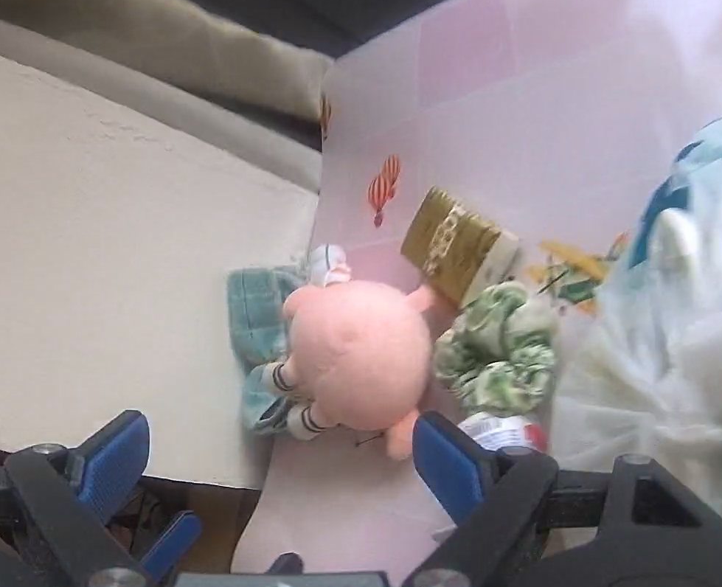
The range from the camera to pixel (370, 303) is 344 mm.
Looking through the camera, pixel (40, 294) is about 357 mm away.
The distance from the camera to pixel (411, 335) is 341 mm.
